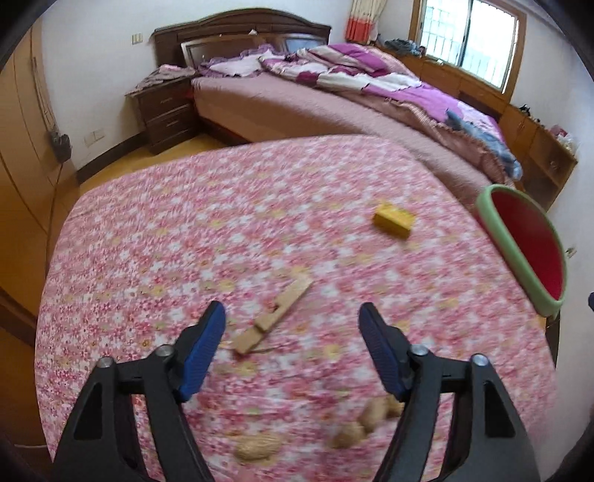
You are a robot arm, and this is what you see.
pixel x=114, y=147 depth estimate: 1.280 m
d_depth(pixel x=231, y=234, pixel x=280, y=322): 0.049 m
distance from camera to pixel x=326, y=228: 0.216 m
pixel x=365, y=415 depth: 0.112 m
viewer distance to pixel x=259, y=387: 0.128 m
